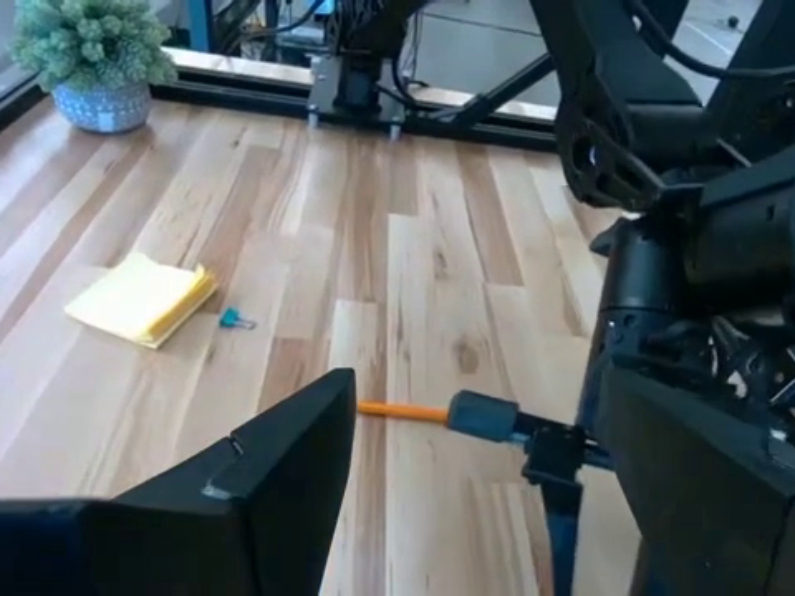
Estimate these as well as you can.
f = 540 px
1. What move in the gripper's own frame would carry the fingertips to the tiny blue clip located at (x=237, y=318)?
Left by 17.2 centimetres / down by 10.1 centimetres / forward by 29.7 centimetres
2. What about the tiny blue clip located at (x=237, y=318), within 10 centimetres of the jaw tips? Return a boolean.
False
